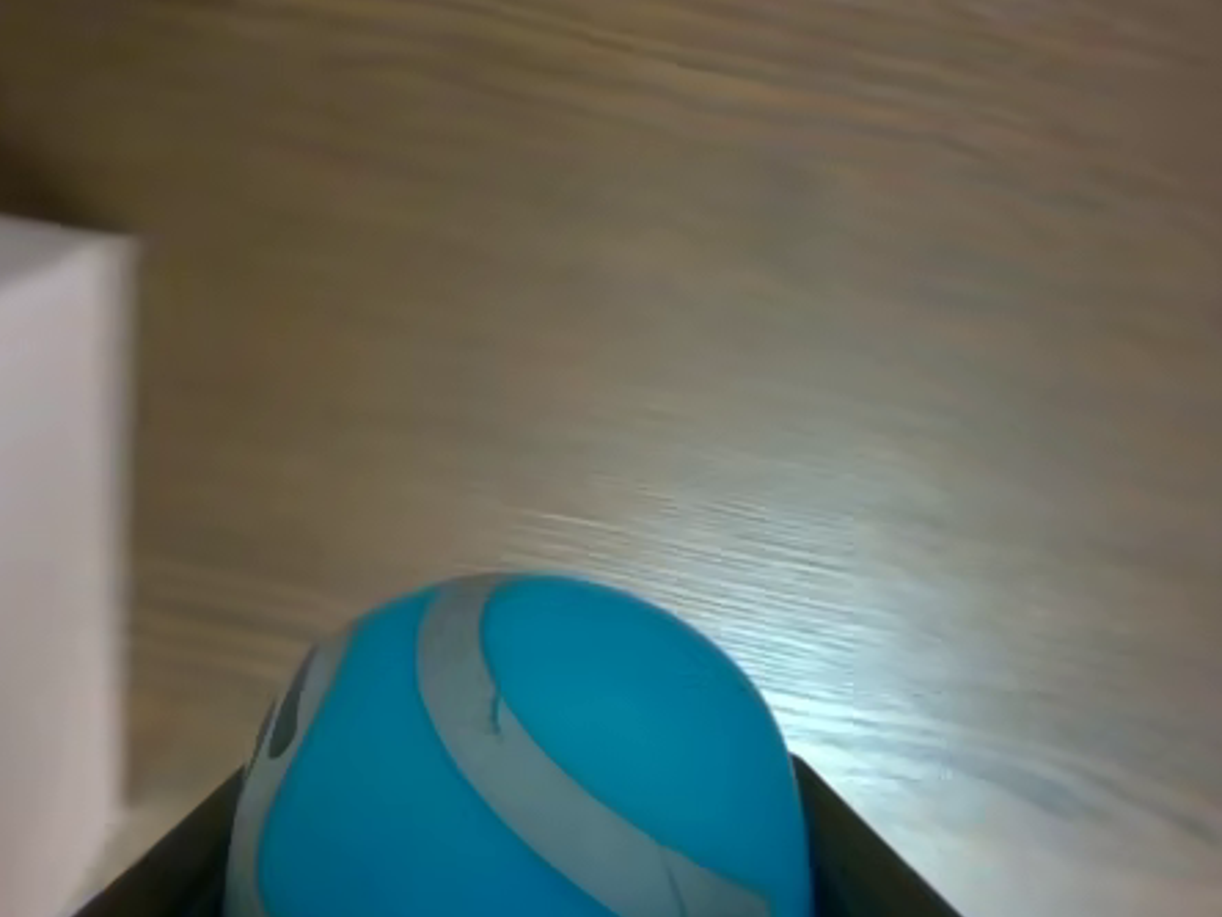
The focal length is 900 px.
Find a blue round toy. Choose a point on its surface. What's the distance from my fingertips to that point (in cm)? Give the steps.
Where the fingertips would meet: pixel (491, 806), depth: about 9.5 cm
Blue round toy: pixel (521, 799), depth: about 7.1 cm
Forward = object depth - fingertip depth = 7.1 - 9.5 = -2.4 cm
Right of the fingertips: about 0.2 cm
Down from the fingertips: about -0.9 cm
Total distance = sqrt(forward^2 + right^2 + down^2) = sqrt((-2.4)^2 + 0.2^2 + (-0.9)^2) = 2.6 cm
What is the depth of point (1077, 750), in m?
0.264
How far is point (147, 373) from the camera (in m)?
0.225
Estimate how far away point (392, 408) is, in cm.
22.8
